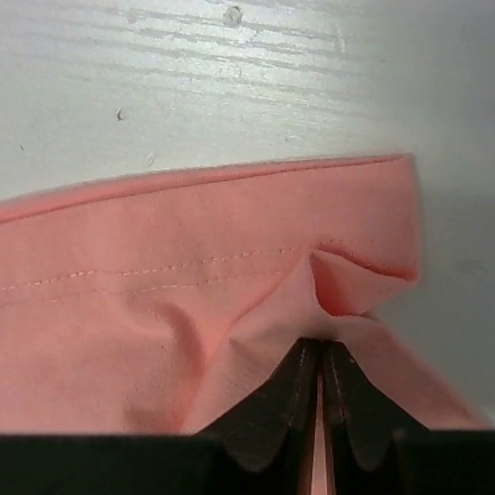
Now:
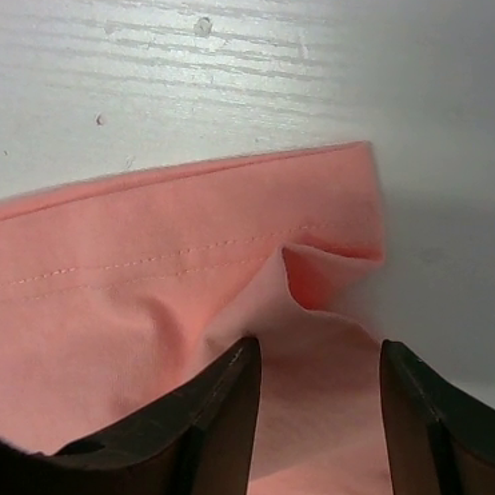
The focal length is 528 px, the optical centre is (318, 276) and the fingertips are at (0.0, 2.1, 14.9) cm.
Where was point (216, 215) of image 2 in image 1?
[244, 223]
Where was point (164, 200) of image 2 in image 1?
[189, 205]
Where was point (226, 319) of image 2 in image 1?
[249, 328]
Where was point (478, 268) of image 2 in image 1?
out of view
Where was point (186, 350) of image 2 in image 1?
[205, 360]
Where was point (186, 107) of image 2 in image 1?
[212, 102]
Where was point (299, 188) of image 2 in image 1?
[333, 199]
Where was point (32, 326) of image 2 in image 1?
[47, 329]
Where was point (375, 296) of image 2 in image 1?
[407, 316]
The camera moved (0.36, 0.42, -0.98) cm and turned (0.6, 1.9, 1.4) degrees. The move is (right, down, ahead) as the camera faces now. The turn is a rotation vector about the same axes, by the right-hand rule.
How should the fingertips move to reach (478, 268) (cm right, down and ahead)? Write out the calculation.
Same point in image 1: out of view, so can't triangulate
Depth ≈ 14.8 cm
Right of the camera = (x − centre x) × depth ÷ focal length = (478 − 318) × 14.8 ÷ 528 = 4.5 cm
Down from the camera = (y − centre y) × depth ÷ focal length = (268 − 276) × 14.8 ÷ 528 = -0.2 cm
From the fingertips = (right, down, depth) − fingertips = (4.5, -0.2, 14.8) − (0.0, 2.1, 14.9) = (4.5, -2.3, -0.1) cm
Between the fingers? no
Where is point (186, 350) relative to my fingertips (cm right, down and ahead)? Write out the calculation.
Same point in image 1: (205, 360)
Lens distortion: small
Without the rotation = (205, 360) rotated by (-0.6, -1.9, -1.4) degrees = (189, 369)
Parallax in y = 369 − 350 = 19 px
Pixels from centre = 369 − 276 = 93 px
Depth = (focal length × move down − pixels from centre × move ahead) ÷ parallax = (528 × 0.42 − 93 × (-0.98)) ÷ 19 = (221.76 − (-91.14)) ÷ 19 = 312.9 ÷ 19 = 16.5 cm
Right of the camera = (x − centre x) × depth ÷ focal length = (186 − 318) × 16.5 ÷ 528 = -4.1 cm
Down from the camera = (y − centre y) × depth ÷ focal length = (350 − 276) × 16.5 ÷ 528 = 2.3 cm
From the fingertips = (right, down, depth) − fingertips = (-4.1, 2.3, 16.5) − (0.0, 2.1, 14.9) = (-4.1, 0.2, 1.6) cm
Between the fingers? maybe
